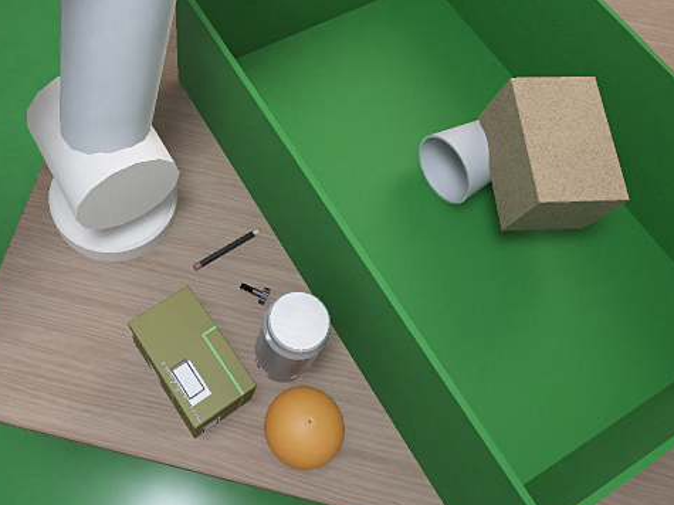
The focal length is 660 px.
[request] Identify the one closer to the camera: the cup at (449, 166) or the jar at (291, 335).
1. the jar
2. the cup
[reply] 1.
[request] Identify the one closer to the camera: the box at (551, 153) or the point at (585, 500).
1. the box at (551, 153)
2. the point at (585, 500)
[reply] 2.
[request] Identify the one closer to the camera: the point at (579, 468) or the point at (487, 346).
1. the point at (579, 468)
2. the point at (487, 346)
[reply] 1.
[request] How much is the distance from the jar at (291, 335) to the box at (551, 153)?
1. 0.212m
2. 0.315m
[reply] 2.
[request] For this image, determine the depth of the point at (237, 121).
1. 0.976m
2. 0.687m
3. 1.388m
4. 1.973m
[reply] 2.
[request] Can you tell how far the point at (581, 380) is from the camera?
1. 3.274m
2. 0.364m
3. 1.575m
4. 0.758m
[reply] 4.
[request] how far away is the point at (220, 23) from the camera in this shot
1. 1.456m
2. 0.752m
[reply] 2.
